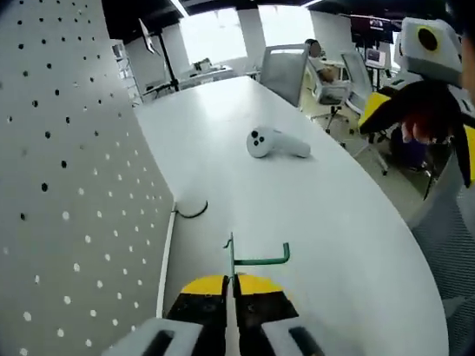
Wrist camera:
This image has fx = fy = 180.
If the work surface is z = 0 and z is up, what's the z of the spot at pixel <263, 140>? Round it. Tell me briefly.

Relative to the work surface, the height of the spot at pixel <263, 140> is 3 cm.

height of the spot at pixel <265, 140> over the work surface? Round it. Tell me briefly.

Measured up from the work surface, the spot at pixel <265, 140> is at 4 cm.

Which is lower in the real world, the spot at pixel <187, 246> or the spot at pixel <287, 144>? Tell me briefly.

The one that's lower is the spot at pixel <187, 246>.

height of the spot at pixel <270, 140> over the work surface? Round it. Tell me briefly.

Measured up from the work surface, the spot at pixel <270, 140> is at 4 cm.

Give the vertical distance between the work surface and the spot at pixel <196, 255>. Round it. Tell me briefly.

Relative to the work surface, the height of the spot at pixel <196, 255> is 0 cm.

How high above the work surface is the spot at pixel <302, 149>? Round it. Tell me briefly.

Relative to the work surface, the height of the spot at pixel <302, 149> is 2 cm.

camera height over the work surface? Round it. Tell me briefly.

The lens's height over the work surface is 20 cm.

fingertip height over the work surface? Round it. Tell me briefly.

The fingertips are 9 cm off the work surface.

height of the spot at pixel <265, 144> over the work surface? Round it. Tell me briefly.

Measured up from the work surface, the spot at pixel <265, 144> is at 3 cm.

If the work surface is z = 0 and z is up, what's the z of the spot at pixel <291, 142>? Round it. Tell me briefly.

Measured up from the work surface, the spot at pixel <291, 142> is at 3 cm.

